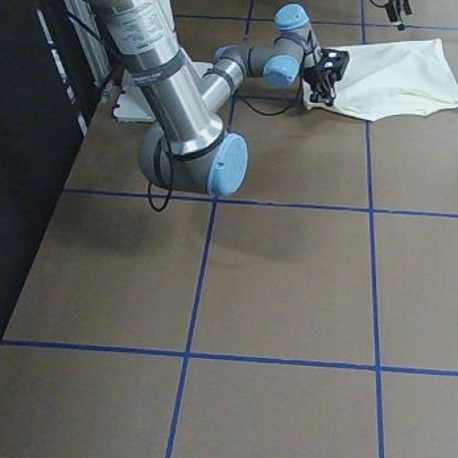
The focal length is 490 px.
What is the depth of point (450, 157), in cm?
134.3
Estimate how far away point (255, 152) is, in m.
1.34
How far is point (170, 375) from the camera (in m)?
0.99
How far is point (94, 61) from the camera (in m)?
1.38
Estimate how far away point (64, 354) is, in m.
1.02
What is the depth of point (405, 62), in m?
1.52
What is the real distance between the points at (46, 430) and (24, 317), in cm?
25.3
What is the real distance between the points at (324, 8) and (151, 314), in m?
1.26
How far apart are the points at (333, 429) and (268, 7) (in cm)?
142.4
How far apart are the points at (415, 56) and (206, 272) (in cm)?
97.4
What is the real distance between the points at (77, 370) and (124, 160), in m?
0.57
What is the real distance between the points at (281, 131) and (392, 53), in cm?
49.2
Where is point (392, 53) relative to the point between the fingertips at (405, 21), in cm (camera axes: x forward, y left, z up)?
3.5, 3.4, -8.8
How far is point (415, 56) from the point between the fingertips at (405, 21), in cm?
11.0
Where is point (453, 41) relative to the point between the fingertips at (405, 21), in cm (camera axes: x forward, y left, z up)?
9.2, -18.3, -2.9
